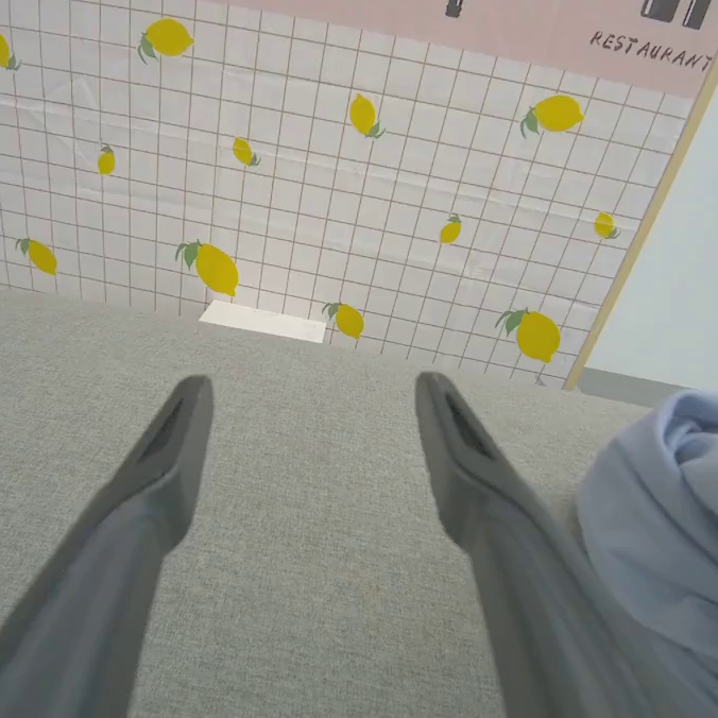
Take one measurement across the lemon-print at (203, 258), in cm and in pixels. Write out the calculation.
Real size: about 11.7 cm
Endpoints: (187, 243), (235, 287)
Size in pixels = sqrt((235 - 187)^2 + (287 - 243)^2) = 65 px
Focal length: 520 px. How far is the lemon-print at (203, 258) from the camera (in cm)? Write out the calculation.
Depth = focal length * real size / size in pixels = 520 * 11.7 / 65 = 93.6 cm
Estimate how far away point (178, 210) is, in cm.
90.3
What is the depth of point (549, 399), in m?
0.419
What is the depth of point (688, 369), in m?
1.116
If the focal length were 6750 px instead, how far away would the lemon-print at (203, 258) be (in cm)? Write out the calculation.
Depth = focal length * real size / size in pixels = 6750 * 11.7 / 65 = 1215.0 cm
